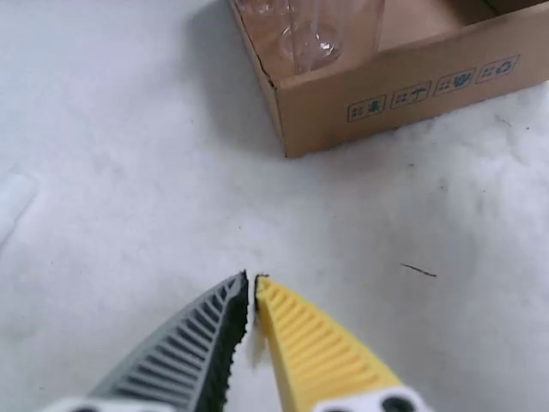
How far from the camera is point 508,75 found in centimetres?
18.0

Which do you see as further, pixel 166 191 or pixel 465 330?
pixel 166 191

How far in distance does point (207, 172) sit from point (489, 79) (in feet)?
0.459

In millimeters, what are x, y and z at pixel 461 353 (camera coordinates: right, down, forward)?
(70, 55, 146)

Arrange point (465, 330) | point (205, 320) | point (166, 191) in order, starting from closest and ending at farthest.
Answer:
point (205, 320)
point (465, 330)
point (166, 191)

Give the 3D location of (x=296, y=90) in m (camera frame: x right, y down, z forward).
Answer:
(0.008, -0.047, 0.155)

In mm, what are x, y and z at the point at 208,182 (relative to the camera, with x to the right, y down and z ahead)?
(-33, -13, 193)

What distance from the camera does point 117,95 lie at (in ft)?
0.740

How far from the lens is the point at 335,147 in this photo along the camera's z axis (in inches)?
7.55

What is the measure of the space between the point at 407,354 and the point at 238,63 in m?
0.173

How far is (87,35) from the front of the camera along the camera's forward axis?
252 millimetres

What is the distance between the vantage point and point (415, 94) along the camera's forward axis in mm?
174

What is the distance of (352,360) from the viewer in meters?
0.091

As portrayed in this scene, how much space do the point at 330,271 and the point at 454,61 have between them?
0.102 metres

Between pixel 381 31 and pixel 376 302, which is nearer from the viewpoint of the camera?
pixel 376 302

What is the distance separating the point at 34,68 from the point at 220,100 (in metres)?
0.130

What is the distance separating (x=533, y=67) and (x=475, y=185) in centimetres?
6.4

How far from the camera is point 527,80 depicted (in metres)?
0.187

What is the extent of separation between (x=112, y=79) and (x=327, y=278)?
173mm

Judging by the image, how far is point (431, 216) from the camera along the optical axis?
170mm

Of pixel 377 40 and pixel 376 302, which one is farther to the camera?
pixel 377 40

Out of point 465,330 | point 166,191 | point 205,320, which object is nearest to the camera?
point 205,320

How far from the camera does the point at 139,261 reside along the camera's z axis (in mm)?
180
